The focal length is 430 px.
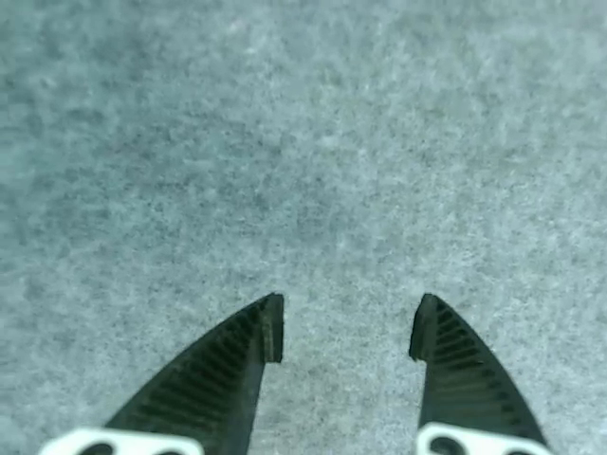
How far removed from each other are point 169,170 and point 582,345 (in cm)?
15.7

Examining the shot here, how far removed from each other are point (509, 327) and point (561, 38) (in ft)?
0.319

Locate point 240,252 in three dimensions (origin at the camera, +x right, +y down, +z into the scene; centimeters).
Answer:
(-2.6, 0.8, 14.5)

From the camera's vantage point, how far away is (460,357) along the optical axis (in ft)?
0.320

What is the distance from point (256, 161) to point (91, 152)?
2.08 inches

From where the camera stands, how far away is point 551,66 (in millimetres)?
136

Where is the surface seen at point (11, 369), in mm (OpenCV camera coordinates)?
(-108, 50, 152)

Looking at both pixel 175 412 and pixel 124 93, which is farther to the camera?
pixel 124 93

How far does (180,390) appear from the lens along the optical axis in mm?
89

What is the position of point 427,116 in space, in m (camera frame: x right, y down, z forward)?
(0.036, -0.036, 0.138)

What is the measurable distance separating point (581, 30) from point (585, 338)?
0.345 feet

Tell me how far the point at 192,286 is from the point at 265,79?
7.3cm

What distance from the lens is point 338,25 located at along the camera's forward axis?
133mm

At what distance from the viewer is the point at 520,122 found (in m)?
0.139

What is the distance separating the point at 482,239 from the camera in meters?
0.146

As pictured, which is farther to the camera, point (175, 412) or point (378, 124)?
point (378, 124)

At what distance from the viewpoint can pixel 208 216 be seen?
0.467 feet

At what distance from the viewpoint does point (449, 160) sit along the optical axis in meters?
0.141

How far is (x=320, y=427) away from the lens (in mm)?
158

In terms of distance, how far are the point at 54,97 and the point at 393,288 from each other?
126 millimetres
